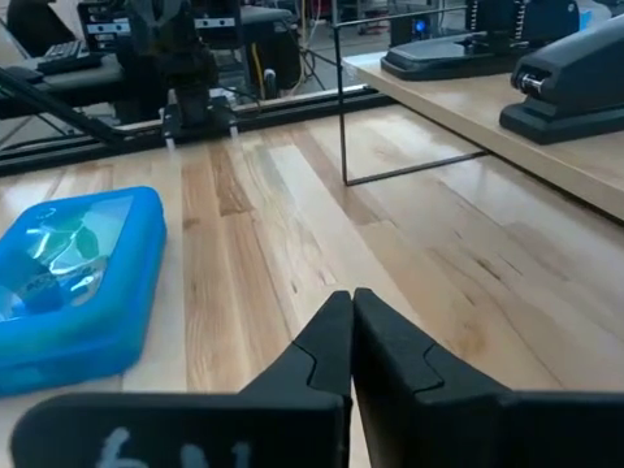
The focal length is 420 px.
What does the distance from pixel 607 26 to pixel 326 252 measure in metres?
0.270

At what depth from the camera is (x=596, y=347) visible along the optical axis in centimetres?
28.5

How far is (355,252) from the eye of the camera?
40.5 cm

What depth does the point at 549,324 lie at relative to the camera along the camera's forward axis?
30.7 cm

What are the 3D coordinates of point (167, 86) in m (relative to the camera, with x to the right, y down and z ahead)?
(-0.236, -0.240, 0.682)

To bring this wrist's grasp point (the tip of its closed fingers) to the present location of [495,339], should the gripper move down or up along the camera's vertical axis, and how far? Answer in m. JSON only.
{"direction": "down", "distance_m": 0.056}

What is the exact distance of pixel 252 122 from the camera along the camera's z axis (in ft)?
2.439

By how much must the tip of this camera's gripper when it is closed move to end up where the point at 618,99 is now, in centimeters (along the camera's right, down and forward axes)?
(14.3, -8.6, 10.1)

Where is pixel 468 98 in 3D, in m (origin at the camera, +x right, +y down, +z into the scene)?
(0.107, -0.093, 0.289)

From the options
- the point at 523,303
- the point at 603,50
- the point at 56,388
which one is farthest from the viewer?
the point at 523,303

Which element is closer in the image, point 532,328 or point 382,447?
point 382,447

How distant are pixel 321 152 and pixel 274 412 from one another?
0.611 metres

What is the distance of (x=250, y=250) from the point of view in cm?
42.6

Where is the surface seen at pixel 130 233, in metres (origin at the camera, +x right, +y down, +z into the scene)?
(-0.157, -0.001, 0.364)

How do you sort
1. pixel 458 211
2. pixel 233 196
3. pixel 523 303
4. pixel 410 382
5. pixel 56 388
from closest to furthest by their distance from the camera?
pixel 410 382 → pixel 56 388 → pixel 523 303 → pixel 458 211 → pixel 233 196

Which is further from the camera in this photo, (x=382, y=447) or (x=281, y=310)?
(x=281, y=310)

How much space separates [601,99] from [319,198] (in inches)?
12.92

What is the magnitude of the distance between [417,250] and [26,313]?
1.078ft

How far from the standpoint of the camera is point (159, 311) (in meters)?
0.359

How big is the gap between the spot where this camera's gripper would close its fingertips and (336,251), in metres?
0.302

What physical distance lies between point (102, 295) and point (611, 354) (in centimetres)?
34.9

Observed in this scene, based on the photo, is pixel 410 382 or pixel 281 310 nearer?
pixel 410 382

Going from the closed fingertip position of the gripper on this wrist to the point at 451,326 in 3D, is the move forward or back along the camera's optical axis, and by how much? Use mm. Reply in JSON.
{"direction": "forward", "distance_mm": 205}

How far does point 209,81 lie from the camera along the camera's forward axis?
2.259ft

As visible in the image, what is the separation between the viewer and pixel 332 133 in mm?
698

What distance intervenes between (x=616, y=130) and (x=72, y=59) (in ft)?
3.987

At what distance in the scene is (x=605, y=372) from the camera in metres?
0.268
